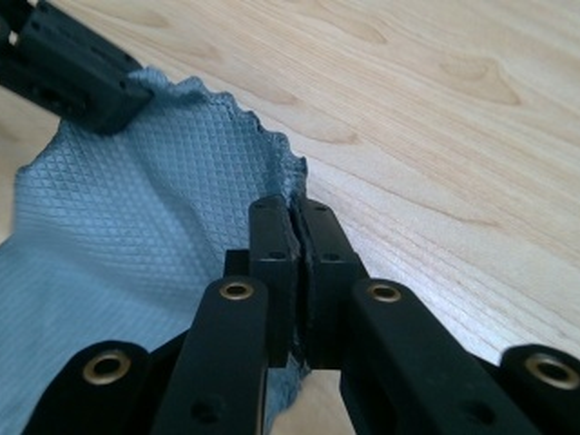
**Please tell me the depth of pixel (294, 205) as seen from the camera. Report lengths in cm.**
It's roughly 10.6 cm from the lens.

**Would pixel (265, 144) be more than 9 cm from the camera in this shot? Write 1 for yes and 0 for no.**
1

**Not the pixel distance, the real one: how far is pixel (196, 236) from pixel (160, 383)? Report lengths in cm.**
approx 7.8 cm

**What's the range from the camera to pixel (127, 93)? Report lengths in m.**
Approximately 0.103 m.

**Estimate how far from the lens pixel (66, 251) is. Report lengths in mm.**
Approximately 135 mm.

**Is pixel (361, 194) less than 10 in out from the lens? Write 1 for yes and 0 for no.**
1

